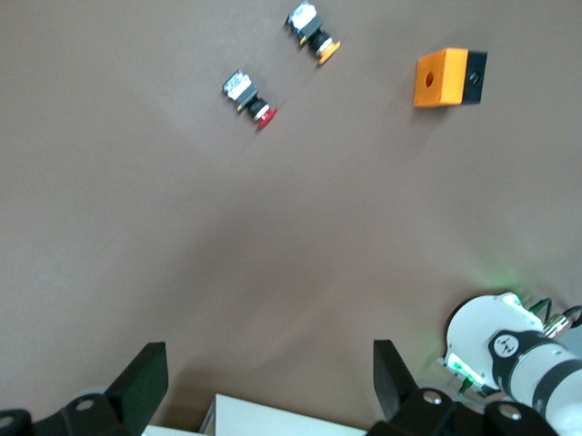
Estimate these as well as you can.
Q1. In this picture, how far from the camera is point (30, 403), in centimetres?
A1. 55.1 centimetres.

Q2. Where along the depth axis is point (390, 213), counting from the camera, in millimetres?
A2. 599 millimetres.

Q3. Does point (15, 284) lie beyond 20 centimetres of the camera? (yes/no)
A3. Yes.

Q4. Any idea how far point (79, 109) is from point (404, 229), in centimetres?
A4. 52.8 centimetres.

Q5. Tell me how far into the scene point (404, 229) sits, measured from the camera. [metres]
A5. 0.612 metres.

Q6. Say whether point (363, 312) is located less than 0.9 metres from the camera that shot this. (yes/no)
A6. Yes.

